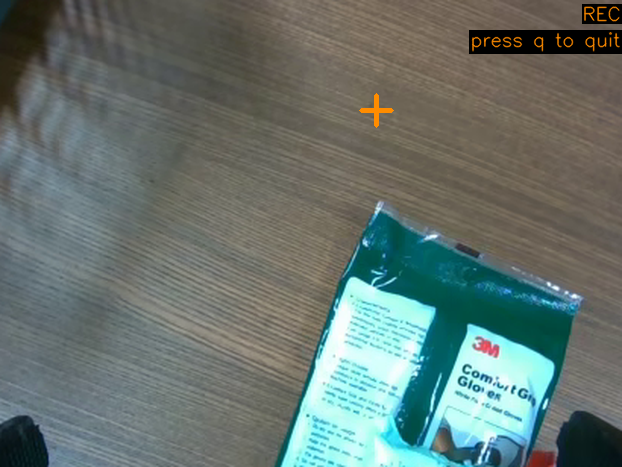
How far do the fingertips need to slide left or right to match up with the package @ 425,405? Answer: 6.6 cm to the right
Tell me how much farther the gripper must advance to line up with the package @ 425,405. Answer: approximately 13.5 cm
